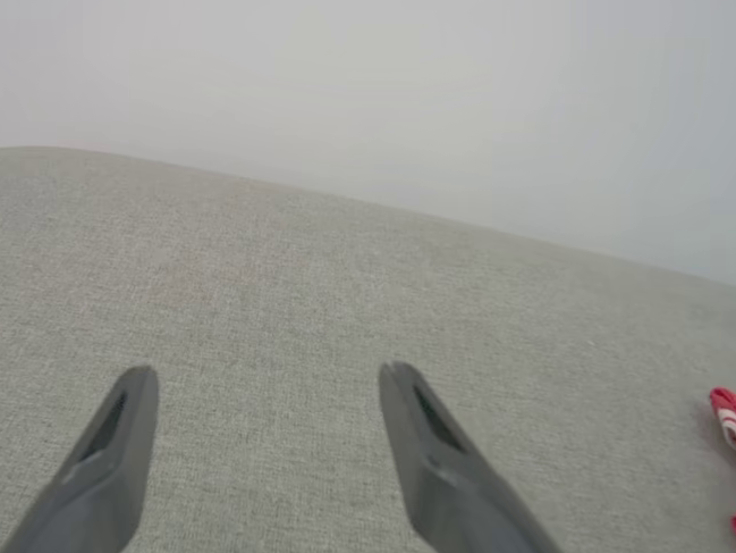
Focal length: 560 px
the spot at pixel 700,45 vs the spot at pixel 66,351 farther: spot at pixel 700,45
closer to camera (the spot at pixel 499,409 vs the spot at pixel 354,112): spot at pixel 499,409
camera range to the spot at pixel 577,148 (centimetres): 63.8
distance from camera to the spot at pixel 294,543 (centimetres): 20.5
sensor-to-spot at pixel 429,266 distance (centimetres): 39.4
